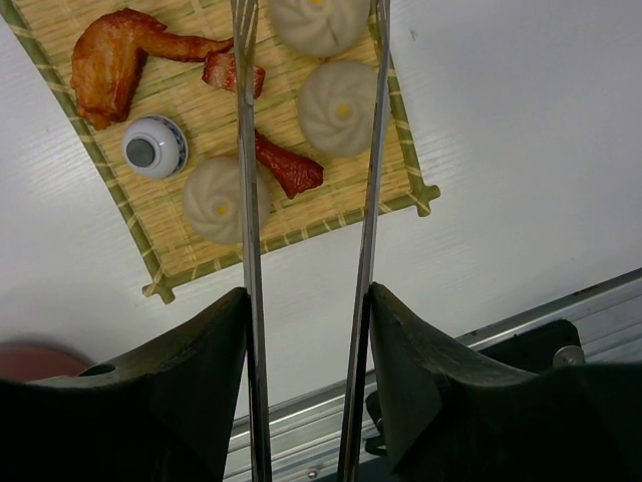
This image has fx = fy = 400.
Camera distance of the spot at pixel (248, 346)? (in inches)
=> 5.3 in
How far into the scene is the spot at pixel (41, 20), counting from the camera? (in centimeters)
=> 23.1 cm
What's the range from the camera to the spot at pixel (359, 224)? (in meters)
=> 0.304 m
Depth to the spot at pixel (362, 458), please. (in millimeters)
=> 394 mm
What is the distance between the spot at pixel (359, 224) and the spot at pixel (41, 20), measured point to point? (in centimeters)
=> 23.7 cm
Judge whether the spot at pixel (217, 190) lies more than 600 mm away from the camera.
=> nope
